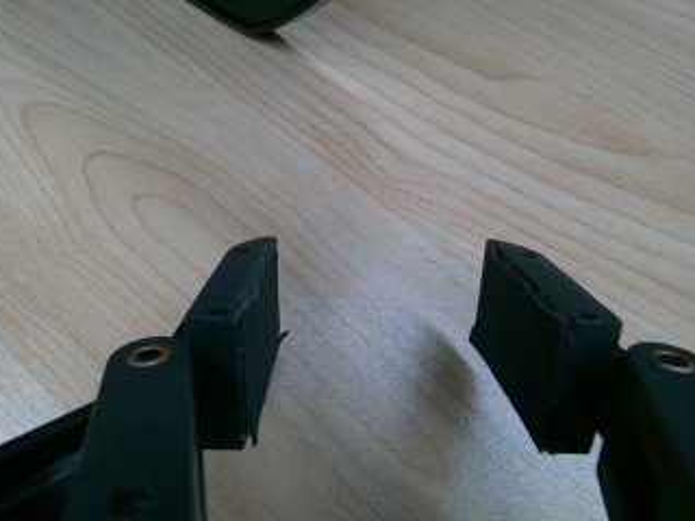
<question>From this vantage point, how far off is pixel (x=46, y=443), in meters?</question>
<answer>0.064 m</answer>
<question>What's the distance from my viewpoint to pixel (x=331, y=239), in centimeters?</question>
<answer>13.1 cm</answer>
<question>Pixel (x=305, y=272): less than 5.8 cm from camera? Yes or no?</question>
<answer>no</answer>
